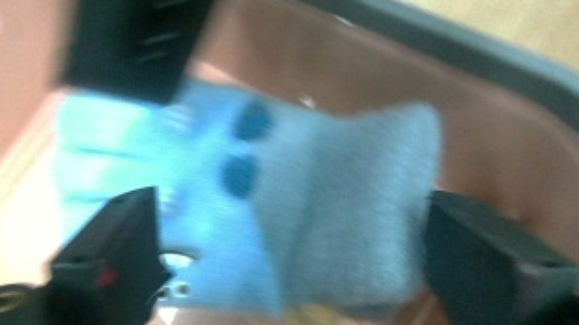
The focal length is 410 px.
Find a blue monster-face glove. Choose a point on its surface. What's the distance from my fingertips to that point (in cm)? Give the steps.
Where the fingertips would meet: pixel (288, 230), depth ≈ 11.4 cm
Blue monster-face glove: pixel (294, 185), depth ≈ 12.5 cm
Ahead = object depth - fingertip depth = 12.5 - 11.4 = 1.1 cm
Right of the fingertips ≈ 0.3 cm
Down from the fingertips ≈ -1.3 cm
Distance = √(ahead² + right² + down²) = √(1.1² + 0.3² + (-1.3)²) = 1.7 cm
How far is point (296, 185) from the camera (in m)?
0.125
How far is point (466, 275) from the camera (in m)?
0.080
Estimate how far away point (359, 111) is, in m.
0.166
